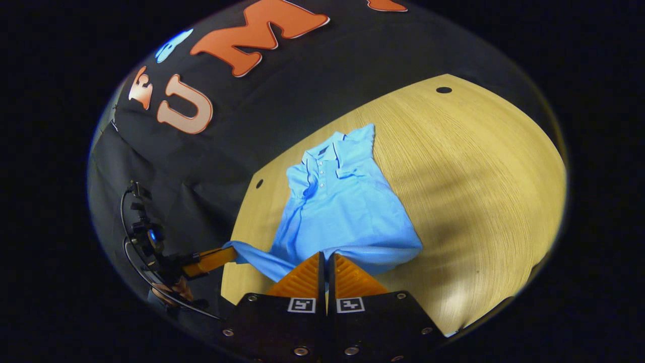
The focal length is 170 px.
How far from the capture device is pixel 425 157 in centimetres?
25.1

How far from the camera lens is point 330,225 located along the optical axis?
0.974 ft

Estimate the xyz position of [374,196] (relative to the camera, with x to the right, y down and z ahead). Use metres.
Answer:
(0.088, 0.021, 0.268)

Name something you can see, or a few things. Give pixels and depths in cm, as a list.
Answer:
- shirt (342,212): 29.7 cm

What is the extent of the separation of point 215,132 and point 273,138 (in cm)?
27.1

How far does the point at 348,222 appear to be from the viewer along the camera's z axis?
27.5 centimetres

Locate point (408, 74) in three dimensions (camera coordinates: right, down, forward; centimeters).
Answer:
(29.9, -44.2, 37.2)

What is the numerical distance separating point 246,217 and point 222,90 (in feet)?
1.838

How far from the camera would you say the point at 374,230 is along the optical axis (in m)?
0.233

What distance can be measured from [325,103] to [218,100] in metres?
0.398

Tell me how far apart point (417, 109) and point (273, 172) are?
0.593 m

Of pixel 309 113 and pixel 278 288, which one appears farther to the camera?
pixel 309 113

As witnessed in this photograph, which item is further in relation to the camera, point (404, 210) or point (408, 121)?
point (408, 121)

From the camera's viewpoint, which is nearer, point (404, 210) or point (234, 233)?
point (404, 210)

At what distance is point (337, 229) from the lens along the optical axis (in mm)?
280

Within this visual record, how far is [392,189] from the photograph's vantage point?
0.858 ft

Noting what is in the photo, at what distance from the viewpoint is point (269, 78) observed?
390 millimetres

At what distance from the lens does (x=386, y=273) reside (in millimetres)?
182
